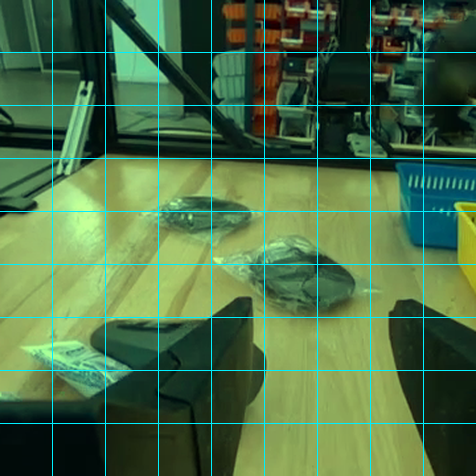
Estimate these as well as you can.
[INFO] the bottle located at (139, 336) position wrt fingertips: Left: 3.7 inches, down: 3.5 inches and forward: 5.0 inches.
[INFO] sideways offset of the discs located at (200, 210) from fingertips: Left: 4.0 inches.
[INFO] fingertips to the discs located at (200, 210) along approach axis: 15.1 inches.
